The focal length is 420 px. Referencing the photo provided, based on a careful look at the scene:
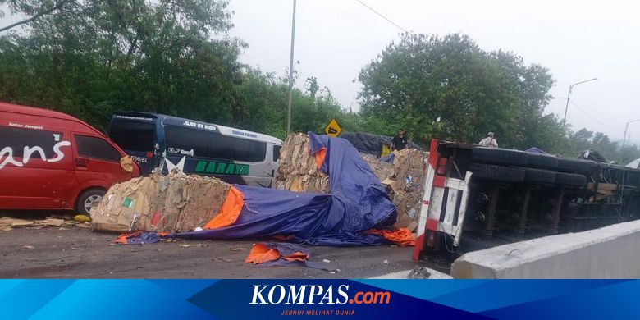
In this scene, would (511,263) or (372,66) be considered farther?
(372,66)

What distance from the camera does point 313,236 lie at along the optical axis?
738cm

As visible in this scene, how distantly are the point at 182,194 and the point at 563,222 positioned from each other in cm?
636

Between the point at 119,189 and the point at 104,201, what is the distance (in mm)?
315

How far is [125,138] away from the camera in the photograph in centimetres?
1062

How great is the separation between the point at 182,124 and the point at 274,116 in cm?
1168

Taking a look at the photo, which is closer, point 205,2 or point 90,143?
point 90,143

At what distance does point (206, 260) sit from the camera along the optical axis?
5867 millimetres

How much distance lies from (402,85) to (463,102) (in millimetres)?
4041

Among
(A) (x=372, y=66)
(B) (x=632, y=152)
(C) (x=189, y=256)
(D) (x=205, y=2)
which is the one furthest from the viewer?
(B) (x=632, y=152)

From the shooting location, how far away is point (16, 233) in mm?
6883

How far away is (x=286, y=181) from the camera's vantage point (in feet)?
30.9

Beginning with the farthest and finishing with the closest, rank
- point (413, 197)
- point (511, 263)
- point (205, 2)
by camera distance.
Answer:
point (205, 2) → point (413, 197) → point (511, 263)

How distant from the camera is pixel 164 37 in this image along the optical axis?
14.5 m

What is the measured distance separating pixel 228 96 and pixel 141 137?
6.77 metres

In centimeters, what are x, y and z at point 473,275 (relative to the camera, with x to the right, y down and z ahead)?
(96, 72, 264)

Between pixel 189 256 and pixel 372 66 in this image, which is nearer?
pixel 189 256

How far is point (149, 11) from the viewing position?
14.2 m

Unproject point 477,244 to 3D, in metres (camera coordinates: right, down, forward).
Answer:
(2.07, 1.11, 5.51)

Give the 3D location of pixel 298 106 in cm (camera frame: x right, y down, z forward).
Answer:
(-121, -300, 2348)

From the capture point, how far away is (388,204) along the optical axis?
27.6 feet

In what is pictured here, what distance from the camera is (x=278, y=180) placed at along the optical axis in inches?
384

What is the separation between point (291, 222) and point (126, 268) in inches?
111
